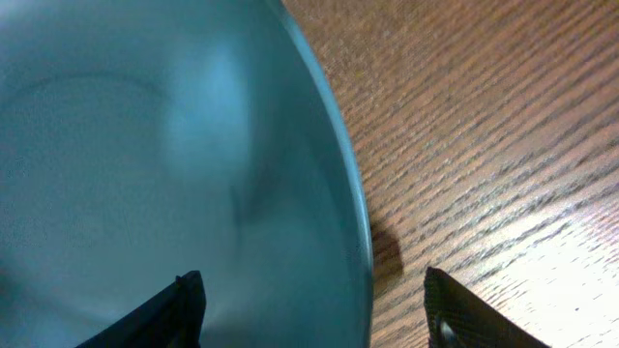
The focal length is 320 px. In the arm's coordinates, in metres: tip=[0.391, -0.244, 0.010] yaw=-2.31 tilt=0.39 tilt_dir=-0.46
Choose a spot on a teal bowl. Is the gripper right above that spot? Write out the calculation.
Teal bowl: at (179, 167)
Spot straight below the gripper: (308, 278)
Offset right in the picture ≈ -0.047 m
Offset up in the picture ≈ 0.035 m
Picture right, in the arm's axes = (cos(yaw), sin(yaw)) = (cos(-2.31), sin(-2.31)) = (-0.674, -0.739)
Picture up, in the arm's axes = (-sin(yaw), cos(yaw)) = (0.739, -0.674)
Move = offset right × picture right + offset up × picture up = -0.047 × (-0.674, -0.739) + 0.035 × (0.739, -0.674) = (0.058, 0.011) m
New position = tip + move = (0.391, -0.244) + (0.058, 0.011) = (0.449, -0.233) m
Distance to move = √(0.058² + 0.011²) = 0.059 m
Lined up (within 0.02 m)? 0.059 ≥ 0.02, so no
